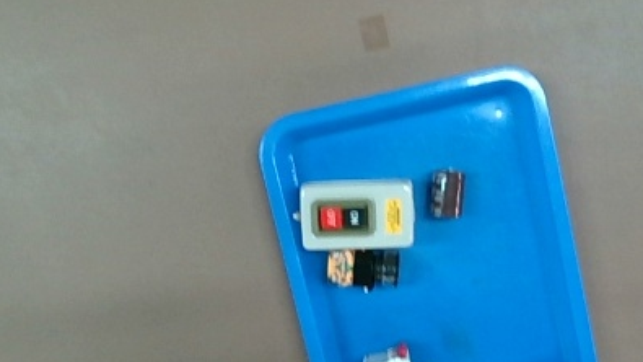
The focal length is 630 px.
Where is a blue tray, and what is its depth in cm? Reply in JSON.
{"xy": [487, 305], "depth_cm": 61.9}
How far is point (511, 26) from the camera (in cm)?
58.8
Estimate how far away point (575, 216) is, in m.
0.611
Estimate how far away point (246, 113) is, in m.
0.593
